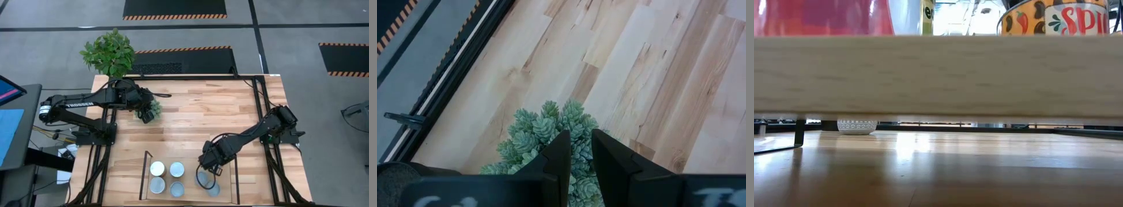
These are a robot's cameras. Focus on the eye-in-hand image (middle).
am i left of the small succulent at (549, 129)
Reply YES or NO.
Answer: NO
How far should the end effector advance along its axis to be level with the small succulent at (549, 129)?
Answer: About 6.4 cm.
